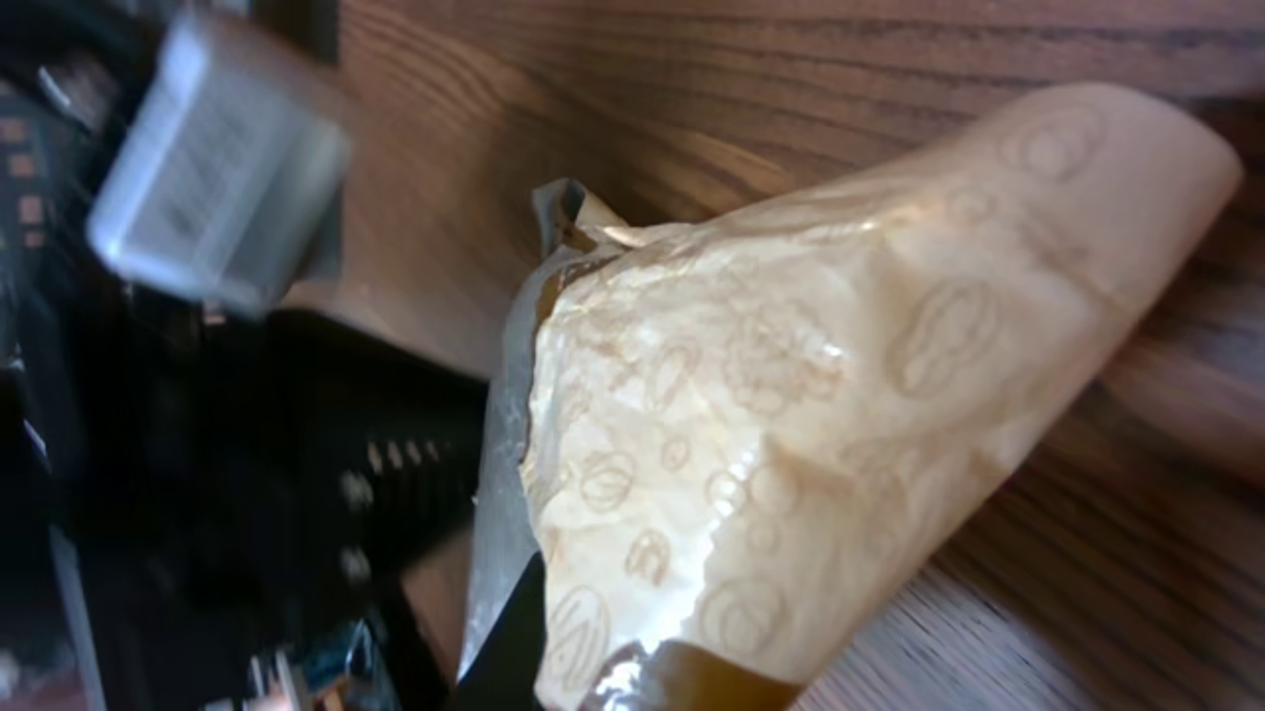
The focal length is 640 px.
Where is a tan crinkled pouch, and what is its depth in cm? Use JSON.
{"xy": [815, 366], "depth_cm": 6.5}
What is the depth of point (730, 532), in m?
0.063
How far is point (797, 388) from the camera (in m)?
0.066
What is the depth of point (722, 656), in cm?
6.1
